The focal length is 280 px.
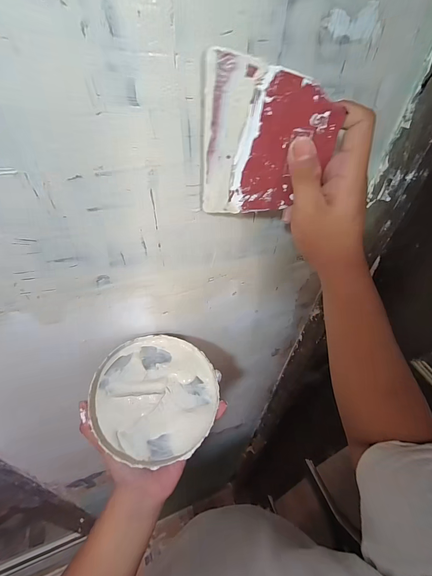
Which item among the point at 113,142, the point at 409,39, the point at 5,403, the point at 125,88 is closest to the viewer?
the point at 125,88

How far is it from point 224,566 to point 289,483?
0.94 m

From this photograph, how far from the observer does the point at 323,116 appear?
0.21 m

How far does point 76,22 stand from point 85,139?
0.07 metres

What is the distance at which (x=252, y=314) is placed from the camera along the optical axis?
46.6 cm

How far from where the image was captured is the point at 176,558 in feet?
1.11

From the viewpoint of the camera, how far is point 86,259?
28.4cm

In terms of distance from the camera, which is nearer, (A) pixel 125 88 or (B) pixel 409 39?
(A) pixel 125 88

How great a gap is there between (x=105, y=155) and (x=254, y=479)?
1.46 m

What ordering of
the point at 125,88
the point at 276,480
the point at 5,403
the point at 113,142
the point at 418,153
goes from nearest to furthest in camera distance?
the point at 125,88 → the point at 113,142 → the point at 418,153 → the point at 5,403 → the point at 276,480

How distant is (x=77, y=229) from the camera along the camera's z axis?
25.9 cm

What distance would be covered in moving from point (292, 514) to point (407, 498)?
101.4 centimetres

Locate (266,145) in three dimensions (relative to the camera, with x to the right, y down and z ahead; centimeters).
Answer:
(4.2, -11.8, 23.4)

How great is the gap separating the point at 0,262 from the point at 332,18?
33.6 cm

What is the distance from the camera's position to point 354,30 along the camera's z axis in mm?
228

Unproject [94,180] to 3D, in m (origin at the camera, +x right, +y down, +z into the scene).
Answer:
(-0.101, -0.089, 0.235)

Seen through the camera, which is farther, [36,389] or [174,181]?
[36,389]

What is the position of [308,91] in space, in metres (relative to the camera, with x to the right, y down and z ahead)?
(0.066, -0.142, 0.205)

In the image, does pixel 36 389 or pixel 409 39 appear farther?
pixel 36 389

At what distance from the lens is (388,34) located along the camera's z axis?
0.782 ft

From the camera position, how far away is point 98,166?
0.23 m

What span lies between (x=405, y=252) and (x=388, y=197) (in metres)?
0.12

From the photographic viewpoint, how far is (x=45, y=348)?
0.35 meters
